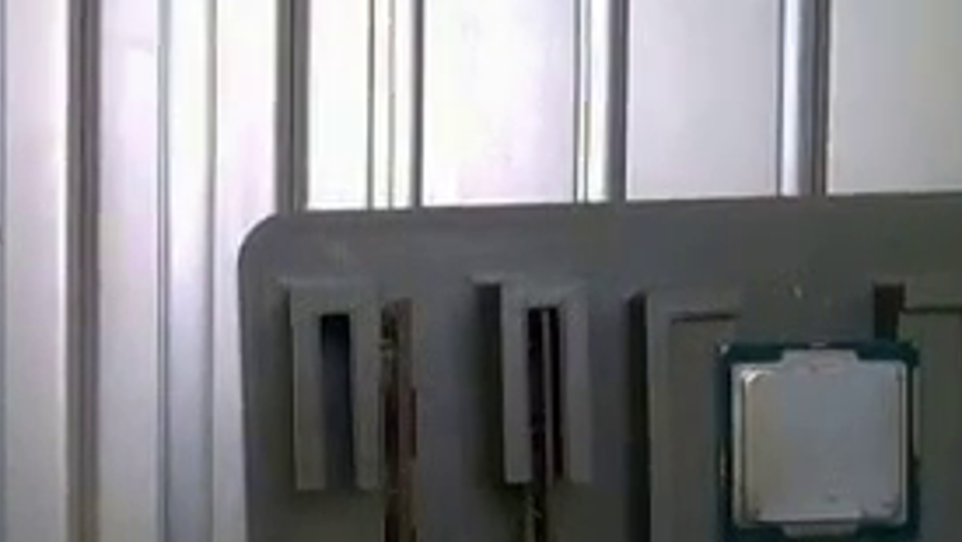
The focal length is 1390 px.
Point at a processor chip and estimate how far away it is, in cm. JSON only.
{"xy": [820, 417], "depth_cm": 24.8}
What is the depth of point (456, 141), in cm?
26.2
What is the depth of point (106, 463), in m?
0.263
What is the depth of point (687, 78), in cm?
26.3
